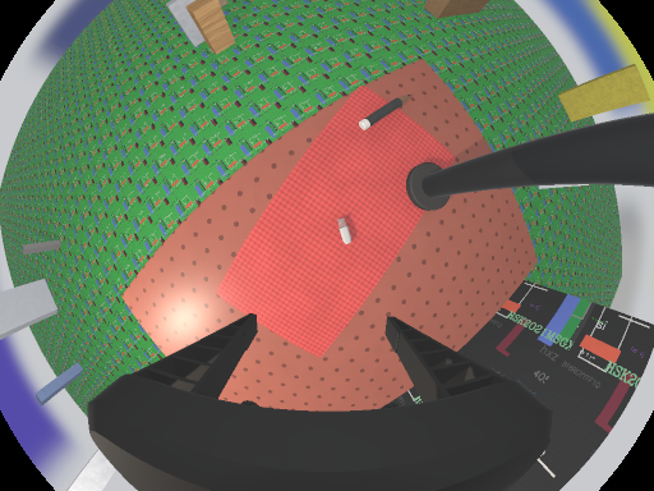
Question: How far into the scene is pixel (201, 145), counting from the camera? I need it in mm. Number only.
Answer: 1122

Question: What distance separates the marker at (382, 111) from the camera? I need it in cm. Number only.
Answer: 35.4

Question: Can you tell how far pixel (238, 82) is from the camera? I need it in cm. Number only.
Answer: 109.1

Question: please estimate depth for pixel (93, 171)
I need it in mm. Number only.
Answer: 1049

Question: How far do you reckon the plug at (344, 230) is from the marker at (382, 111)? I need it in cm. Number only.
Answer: 22.9

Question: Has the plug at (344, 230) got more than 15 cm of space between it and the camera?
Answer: Yes

